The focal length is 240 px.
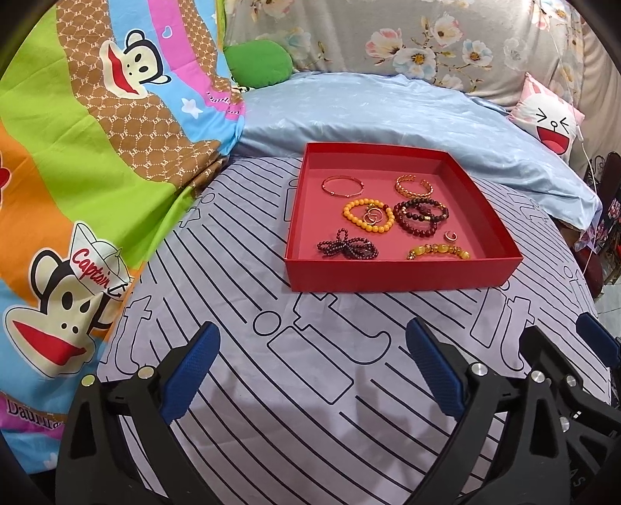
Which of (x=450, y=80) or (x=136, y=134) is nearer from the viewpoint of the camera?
(x=136, y=134)

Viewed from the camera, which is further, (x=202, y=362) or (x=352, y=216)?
(x=352, y=216)

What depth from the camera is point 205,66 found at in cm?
47.9

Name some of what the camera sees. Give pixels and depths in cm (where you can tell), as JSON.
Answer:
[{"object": "light blue sheet", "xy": [388, 109], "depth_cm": 53.7}, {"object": "orange bead bracelet", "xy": [368, 215]}, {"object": "rabbit-face pillow", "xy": [547, 117]}, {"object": "dark bead string", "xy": [348, 249]}, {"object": "yellow stone bracelet", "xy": [439, 249]}, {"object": "red tray", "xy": [400, 278], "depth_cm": 19.9}]

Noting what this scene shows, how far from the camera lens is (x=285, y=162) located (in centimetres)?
40.3

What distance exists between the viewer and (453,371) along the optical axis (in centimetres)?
6.4

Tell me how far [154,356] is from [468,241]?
1.240 ft

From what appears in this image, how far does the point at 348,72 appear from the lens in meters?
0.930

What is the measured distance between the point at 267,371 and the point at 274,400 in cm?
2.6

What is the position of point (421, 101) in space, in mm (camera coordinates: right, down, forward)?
(397, -539, 660)

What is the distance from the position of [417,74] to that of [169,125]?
1153 mm

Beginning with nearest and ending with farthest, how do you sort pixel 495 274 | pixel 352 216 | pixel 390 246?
pixel 495 274, pixel 390 246, pixel 352 216

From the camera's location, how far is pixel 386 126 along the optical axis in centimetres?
44.0

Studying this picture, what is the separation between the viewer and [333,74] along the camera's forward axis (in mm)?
912

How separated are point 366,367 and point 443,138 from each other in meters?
0.482

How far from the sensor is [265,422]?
0.484ft

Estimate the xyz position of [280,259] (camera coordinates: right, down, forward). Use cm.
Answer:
(-3.2, 0.8, 25.6)

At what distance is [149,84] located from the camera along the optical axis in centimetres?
31.0
